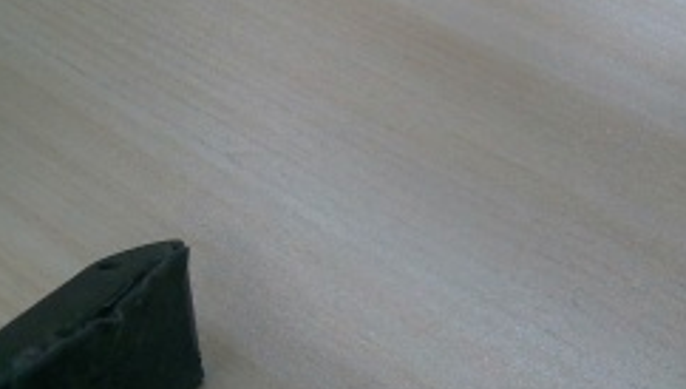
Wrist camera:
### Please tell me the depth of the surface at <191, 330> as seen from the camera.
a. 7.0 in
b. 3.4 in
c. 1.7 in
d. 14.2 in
b

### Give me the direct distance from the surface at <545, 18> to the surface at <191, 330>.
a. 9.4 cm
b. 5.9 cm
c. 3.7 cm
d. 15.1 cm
a

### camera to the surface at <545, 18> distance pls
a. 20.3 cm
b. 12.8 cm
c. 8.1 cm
b

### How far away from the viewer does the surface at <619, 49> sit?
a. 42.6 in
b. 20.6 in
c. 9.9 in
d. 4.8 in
d

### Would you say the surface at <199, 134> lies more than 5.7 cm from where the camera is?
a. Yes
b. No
a

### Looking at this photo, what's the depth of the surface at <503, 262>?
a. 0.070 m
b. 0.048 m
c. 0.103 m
c

